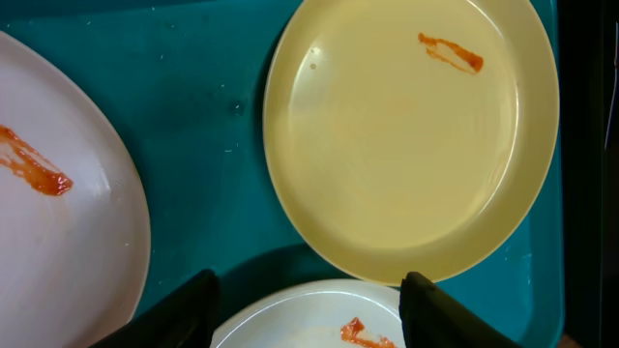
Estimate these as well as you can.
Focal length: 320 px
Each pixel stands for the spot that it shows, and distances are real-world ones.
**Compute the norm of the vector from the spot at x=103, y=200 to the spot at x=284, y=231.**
9.2cm.

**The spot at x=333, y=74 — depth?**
17.5cm.

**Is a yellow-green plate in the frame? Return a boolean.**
True

